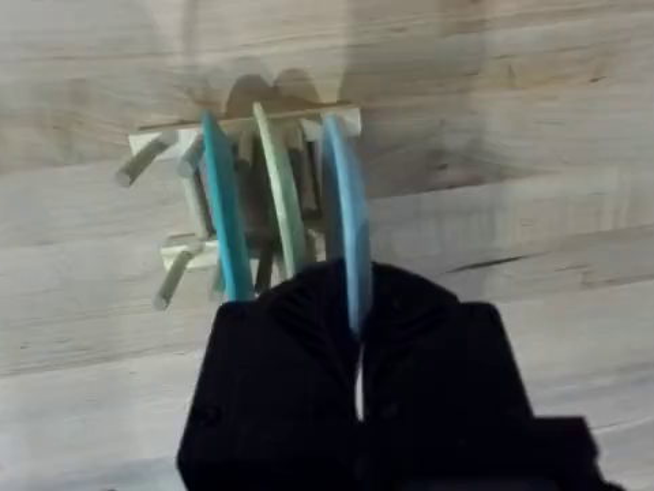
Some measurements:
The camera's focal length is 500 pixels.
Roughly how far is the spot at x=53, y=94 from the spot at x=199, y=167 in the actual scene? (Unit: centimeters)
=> 8.3
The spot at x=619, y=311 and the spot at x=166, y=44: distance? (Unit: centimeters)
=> 35.2
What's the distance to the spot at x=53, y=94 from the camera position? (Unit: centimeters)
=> 27.4
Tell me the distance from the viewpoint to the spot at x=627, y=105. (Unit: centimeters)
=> 29.5
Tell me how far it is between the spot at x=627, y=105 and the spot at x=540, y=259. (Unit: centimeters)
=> 11.1
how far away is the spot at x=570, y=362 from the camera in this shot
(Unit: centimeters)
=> 37.6
